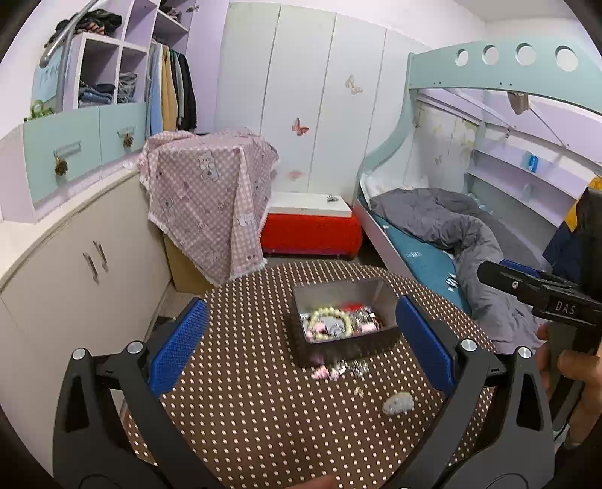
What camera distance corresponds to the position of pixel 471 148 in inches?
65.80

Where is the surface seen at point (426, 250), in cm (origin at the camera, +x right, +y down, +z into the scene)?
(66.6, 9.9, 112.2)

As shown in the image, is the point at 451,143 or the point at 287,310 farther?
the point at 451,143

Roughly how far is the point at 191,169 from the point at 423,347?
3.355 ft

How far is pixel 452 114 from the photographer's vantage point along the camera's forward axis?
4.982 feet

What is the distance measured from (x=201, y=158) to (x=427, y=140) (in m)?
1.715

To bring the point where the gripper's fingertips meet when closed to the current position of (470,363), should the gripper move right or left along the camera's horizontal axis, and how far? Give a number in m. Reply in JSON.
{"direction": "right", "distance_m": 0.056}

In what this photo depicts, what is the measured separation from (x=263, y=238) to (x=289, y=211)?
248 mm

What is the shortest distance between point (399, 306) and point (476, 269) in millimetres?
937

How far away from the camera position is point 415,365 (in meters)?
0.269

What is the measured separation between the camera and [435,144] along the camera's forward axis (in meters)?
1.650

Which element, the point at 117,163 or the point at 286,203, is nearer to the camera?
the point at 117,163

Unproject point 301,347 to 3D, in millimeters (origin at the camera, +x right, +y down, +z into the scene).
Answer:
(-1, 135, 250)

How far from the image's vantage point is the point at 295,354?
0.927 ft

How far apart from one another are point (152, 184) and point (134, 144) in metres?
0.235

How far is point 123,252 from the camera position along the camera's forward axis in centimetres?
70.8

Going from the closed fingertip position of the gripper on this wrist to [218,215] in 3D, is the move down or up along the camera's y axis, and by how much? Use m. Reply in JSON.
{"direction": "up", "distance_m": 0.109}

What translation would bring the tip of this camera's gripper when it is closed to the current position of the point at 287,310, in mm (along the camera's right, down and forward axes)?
(-24, 88, 223)

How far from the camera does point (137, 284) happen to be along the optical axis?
2.667 ft

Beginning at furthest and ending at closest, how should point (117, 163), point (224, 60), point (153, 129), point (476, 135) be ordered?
point (476, 135) > point (224, 60) > point (153, 129) > point (117, 163)

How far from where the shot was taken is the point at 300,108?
1472 mm

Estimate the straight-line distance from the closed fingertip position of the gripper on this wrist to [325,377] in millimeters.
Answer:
194

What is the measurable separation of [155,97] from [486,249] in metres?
1.713

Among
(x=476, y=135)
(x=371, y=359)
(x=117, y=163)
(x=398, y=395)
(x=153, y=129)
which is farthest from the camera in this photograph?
(x=476, y=135)

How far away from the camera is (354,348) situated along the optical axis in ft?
0.851

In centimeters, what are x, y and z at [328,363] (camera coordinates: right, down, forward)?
(3.4, 17.1, 26.7)

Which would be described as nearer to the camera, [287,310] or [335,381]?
[335,381]
